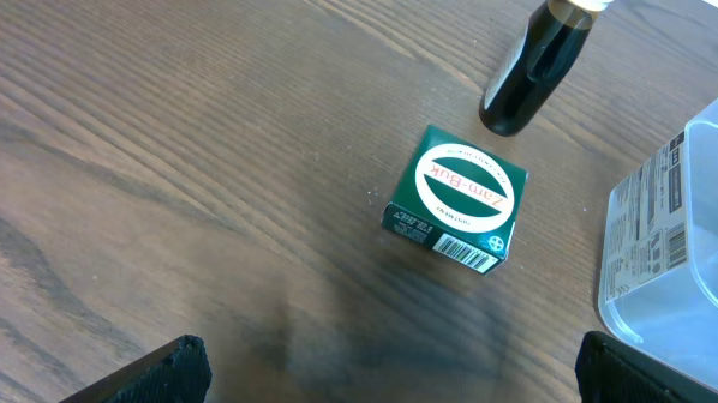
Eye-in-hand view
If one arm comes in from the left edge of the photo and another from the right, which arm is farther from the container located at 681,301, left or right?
Left.
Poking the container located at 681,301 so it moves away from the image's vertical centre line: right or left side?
Left.
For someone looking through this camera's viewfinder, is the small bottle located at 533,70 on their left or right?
Right.
